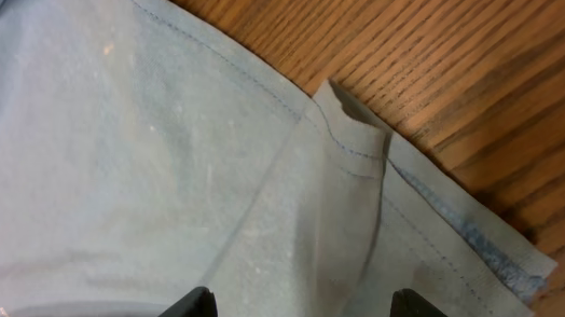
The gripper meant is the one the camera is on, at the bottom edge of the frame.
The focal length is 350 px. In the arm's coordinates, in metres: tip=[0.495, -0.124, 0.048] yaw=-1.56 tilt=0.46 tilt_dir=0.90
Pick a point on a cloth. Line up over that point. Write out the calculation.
Cloth: at (165, 178)
Going straight down, the gripper lands at: (345, 250)
Error right in the picture ≈ -0.097 m
Error up in the picture ≈ 0.022 m
Picture right, in the arm's axes = (cos(yaw), sin(yaw)) = (cos(-1.56), sin(-1.56)) = (0.011, -1.000)
Picture up, in the arm's axes = (-sin(yaw), cos(yaw)) = (1.000, 0.011)
Move = error right × picture right + error up × picture up = -0.097 × (0.011, -1.000) + 0.022 × (1.000, 0.011) = (0.021, 0.097) m
Goal = tip + move = (0.495, -0.124) + (0.021, 0.097) = (0.516, -0.027) m
Length of the move = √(0.021² + 0.097²) = 0.099 m
Already lined up (within 0.02 m)? 0.099 ≥ 0.02, so no
